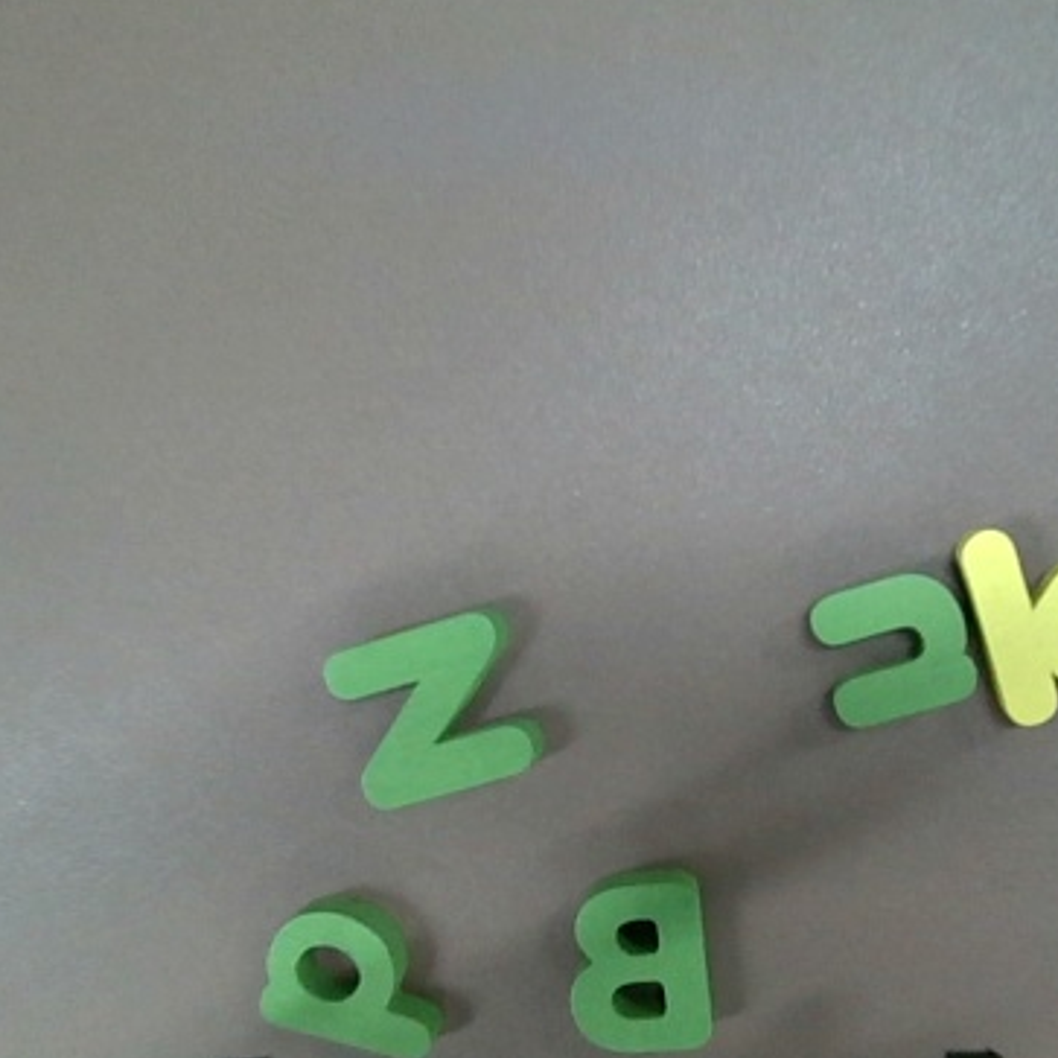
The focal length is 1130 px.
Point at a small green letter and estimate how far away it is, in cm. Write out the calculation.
Location: (639, 992)
Edge pixels: (642, 872), (642, 1050)
Span in pixels = 1050 - 872 = 178 px
True span ~ 3.3 cm
Distance = focal length * true span / span in pixels = 1130 * 3.3 / 178 = 20.9 cm
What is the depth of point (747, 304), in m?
0.188
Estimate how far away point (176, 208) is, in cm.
19.2
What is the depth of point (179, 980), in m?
0.212
